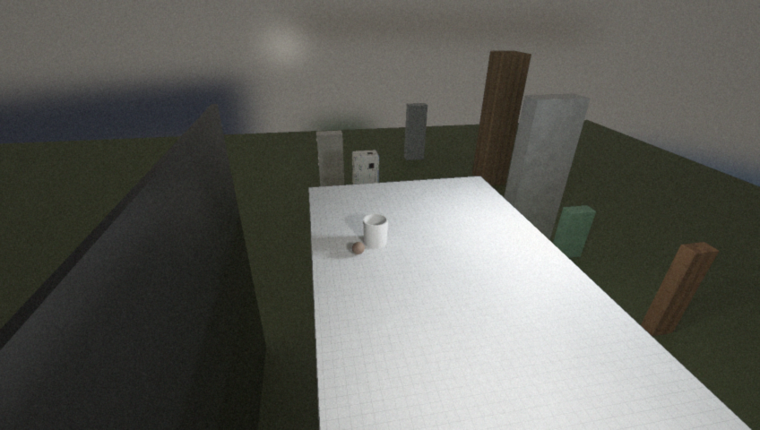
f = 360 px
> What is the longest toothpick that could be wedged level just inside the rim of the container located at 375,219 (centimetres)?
7.0 centimetres
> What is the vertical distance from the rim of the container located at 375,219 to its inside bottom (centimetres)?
8.4 centimetres
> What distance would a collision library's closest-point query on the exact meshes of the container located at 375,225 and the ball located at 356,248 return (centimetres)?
2.6 centimetres
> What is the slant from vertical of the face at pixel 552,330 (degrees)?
90°
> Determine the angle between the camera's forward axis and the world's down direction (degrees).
61°
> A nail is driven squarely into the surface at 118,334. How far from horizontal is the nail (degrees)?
0°
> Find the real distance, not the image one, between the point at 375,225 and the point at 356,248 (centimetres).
9.2 centimetres
